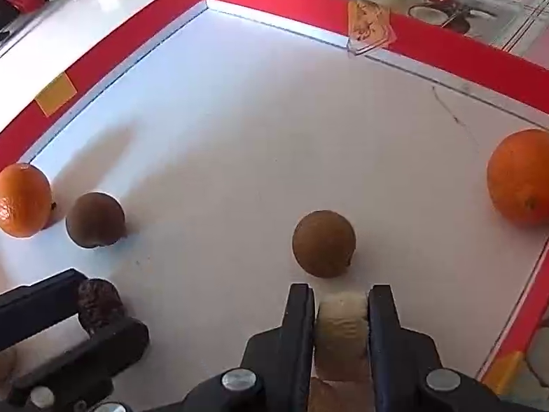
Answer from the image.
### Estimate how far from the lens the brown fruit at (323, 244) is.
13.7cm from the camera.

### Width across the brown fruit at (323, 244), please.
2.1cm

